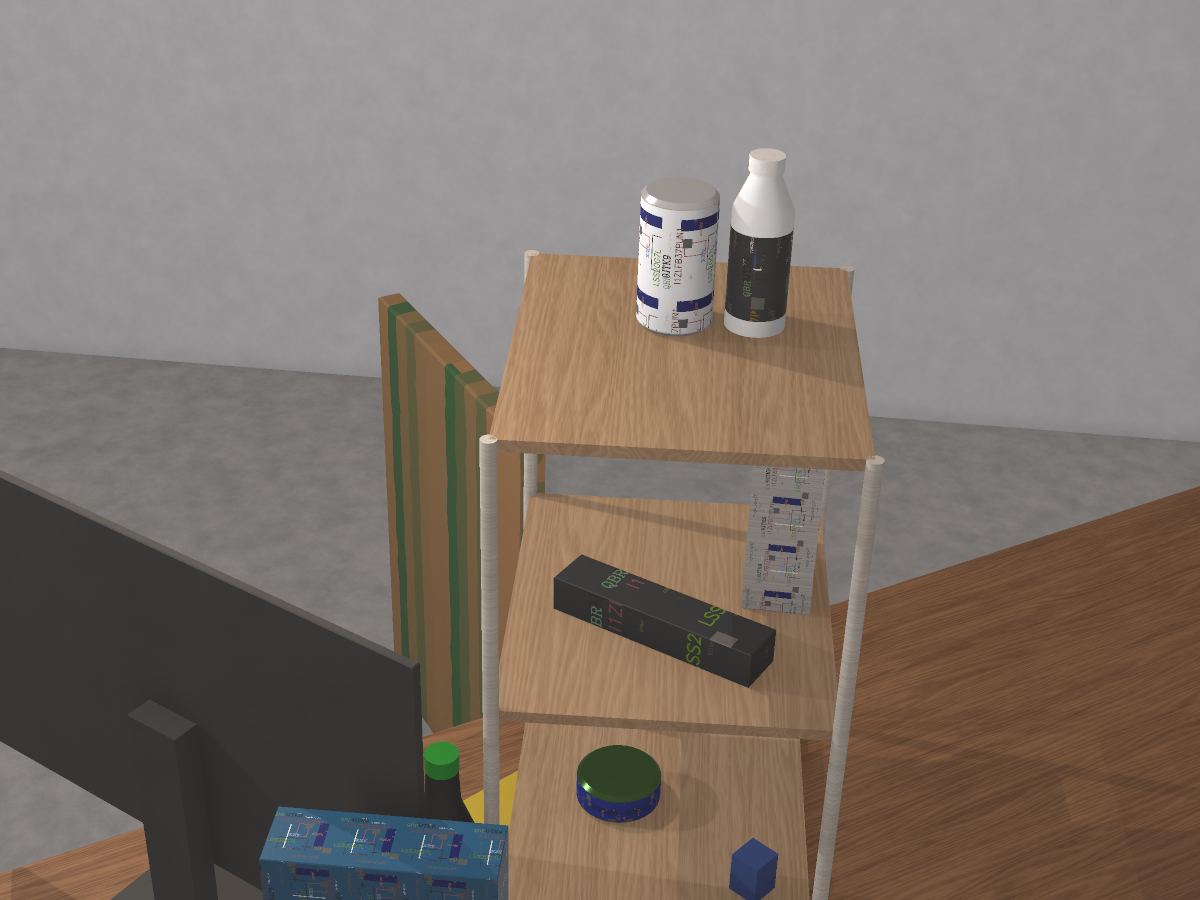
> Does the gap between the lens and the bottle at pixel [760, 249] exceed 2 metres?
No
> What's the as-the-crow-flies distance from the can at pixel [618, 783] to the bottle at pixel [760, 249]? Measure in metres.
~0.59 metres
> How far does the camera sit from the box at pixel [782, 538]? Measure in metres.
Estimated at 1.53 metres.
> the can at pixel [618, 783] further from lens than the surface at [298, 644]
Yes
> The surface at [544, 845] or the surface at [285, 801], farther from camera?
Farther: the surface at [544, 845]
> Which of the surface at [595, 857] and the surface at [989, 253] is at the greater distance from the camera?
That's the surface at [989, 253].
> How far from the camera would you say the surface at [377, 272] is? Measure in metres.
4.29 metres from the camera.
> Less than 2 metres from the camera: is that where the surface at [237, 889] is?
Yes
